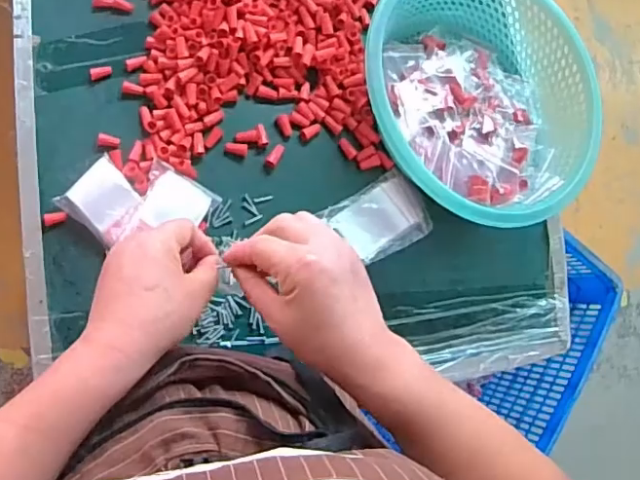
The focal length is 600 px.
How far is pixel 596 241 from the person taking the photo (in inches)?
71.86

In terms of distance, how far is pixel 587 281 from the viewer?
129.7 cm

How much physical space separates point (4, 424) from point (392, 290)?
1.365 ft

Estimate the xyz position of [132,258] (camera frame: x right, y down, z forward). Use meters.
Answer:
(-0.124, 0.012, 0.386)

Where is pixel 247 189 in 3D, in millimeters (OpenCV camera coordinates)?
(-73, -50, 596)

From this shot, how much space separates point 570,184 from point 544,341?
19.5cm

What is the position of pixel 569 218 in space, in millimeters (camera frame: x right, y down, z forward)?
(761, -53, 1698)

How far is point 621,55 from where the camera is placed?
5.645 feet

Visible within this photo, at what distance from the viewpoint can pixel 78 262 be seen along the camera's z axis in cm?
54.9

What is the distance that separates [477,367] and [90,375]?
45.5 cm

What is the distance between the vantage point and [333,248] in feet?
1.33

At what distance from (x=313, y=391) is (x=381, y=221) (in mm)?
226

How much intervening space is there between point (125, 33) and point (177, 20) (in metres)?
0.06

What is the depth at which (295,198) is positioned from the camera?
1.999ft

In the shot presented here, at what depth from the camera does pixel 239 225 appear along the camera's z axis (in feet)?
1.96

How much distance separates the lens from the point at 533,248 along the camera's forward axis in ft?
2.23

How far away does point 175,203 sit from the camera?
0.56 meters
